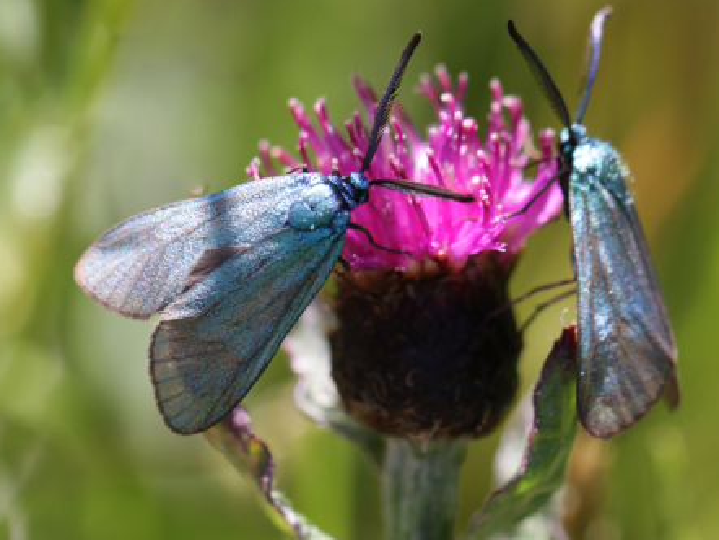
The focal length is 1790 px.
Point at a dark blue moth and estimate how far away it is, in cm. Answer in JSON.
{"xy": [607, 269], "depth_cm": 9.6}
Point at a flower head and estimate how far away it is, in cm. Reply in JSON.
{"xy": [428, 257], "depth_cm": 10.1}
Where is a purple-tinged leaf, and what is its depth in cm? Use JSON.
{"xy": [288, 516], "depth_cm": 9.6}
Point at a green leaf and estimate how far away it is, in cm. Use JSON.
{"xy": [532, 459], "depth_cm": 9.5}
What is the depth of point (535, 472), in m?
0.095
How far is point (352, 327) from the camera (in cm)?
10.2
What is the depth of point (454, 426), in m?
0.101
